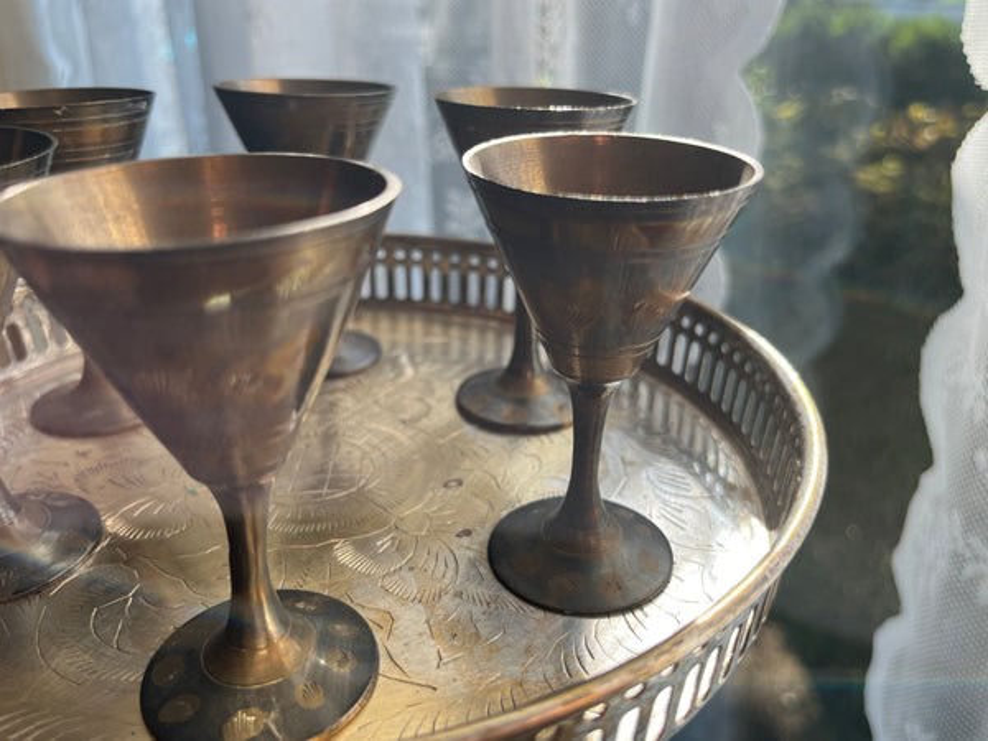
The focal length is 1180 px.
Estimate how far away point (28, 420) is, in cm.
29.5
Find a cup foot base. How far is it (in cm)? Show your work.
Position in the image: (580, 572)
Opposite edges: (488, 554), (671, 572)
Apparent span = sqrt((671 - 488)^2 + (572 - 554)^2) = 184 px
True span ≈ 3.8 cm
Distance = focal length * true span / apparent span = 1180 * 3.8 / 184 = 24.4 cm
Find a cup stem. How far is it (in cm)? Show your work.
Position in the image: (254, 601)
Opposite edges: (242, 486), (260, 684)
Apparent span = sqrt((260 - 242)^2 + (684 - 486)^2) = 199 px
True span ≈ 3.6 cm
Distance = focal length * true span / apparent span = 1180 * 3.6 / 199 = 21.3 cm
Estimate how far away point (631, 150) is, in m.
0.231
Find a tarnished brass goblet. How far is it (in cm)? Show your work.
Position in the image: (598, 325)
Opposite edges: (575, 611), (615, 134)
Apparent span = sqrt((615 - 575)^2 + (611 - 134)^2) = 479 px
True span ≈ 9.0 cm
Distance = focal length * true span / apparent span = 1180 * 9.0 / 479 = 22.2 cm
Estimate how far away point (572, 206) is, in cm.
19.4
